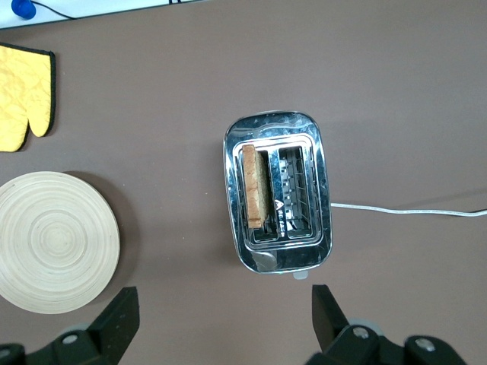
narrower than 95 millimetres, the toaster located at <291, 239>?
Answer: No.
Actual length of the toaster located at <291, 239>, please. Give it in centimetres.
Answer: Approximately 24.6 centimetres.
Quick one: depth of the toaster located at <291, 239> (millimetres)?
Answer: Approximately 451 millimetres.
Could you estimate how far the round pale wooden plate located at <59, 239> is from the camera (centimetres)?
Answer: Approximately 63.5 centimetres.
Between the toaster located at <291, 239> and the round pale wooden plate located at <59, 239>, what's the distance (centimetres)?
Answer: Approximately 51.1 centimetres.
